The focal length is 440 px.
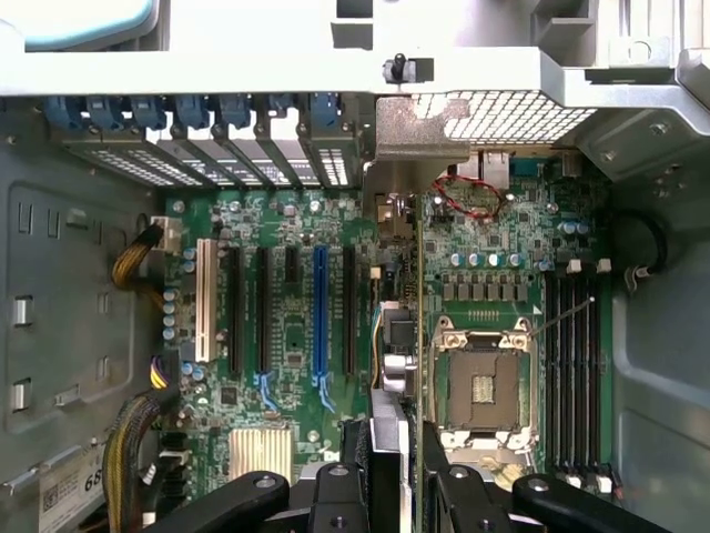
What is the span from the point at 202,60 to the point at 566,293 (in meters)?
0.269

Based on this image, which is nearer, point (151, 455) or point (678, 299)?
point (678, 299)

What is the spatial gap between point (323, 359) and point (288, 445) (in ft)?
0.219

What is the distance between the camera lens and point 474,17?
33.2cm

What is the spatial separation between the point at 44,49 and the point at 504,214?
35.9cm

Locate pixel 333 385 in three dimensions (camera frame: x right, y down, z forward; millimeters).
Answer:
(-15, 82, 314)

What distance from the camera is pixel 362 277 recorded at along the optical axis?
316 millimetres

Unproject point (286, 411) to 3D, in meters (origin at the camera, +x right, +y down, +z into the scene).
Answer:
(-0.049, 0.101, 0.315)

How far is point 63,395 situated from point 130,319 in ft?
0.232

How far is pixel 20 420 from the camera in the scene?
199 millimetres

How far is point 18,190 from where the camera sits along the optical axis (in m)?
0.196

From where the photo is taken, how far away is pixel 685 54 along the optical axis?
17.3 centimetres

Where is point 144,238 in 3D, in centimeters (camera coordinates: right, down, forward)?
(-12.6, -2.0, 26.1)

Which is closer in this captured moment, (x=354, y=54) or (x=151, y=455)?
(x=354, y=54)

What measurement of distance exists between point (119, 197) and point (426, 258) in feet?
0.685

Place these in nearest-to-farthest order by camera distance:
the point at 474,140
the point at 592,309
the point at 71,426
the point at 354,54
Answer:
the point at 354,54, the point at 71,426, the point at 474,140, the point at 592,309

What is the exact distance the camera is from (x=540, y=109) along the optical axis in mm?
204

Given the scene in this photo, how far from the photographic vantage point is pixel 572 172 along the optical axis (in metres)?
0.288

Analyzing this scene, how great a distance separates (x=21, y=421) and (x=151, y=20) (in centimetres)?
28.2

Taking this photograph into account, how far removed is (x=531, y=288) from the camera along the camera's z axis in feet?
1.020

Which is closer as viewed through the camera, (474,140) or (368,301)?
(474,140)

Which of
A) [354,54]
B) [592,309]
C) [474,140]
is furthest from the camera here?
[592,309]

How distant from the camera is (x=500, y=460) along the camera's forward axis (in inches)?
11.85
